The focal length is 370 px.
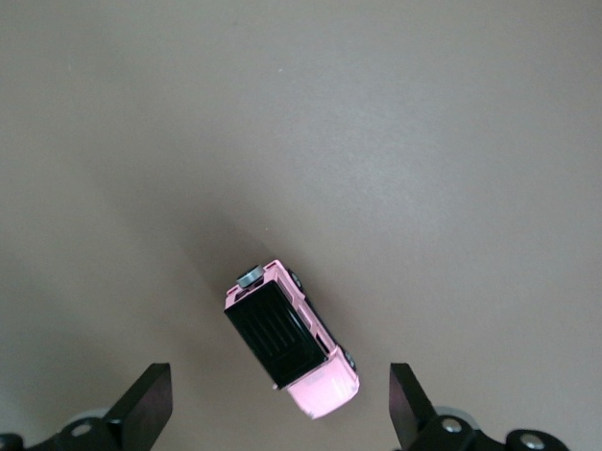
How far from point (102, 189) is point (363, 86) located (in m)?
0.222

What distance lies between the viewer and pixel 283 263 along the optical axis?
302 mm

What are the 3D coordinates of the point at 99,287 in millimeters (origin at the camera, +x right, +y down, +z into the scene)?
(-167, 51, 307)

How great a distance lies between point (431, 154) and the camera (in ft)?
0.948

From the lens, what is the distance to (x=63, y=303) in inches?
12.17

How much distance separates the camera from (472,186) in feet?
0.954

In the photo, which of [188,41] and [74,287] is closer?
[188,41]

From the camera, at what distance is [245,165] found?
294 mm

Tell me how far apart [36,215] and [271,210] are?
0.630 ft

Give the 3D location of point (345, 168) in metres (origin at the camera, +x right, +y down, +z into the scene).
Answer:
(0.035, -0.045, 0.292)

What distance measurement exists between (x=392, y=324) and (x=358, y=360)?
0.041 m

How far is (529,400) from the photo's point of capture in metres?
0.308

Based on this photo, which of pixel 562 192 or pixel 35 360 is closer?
pixel 562 192

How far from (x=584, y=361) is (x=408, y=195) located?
0.668 feet

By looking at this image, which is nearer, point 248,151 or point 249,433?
point 248,151

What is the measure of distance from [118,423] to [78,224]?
235 mm

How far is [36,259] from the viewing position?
0.306 meters

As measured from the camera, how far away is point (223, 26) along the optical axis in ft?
0.930

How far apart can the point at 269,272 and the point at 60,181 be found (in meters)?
0.185

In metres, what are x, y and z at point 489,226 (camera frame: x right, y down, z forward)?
(0.150, 0.001, 0.294)

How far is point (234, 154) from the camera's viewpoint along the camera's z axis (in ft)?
0.962
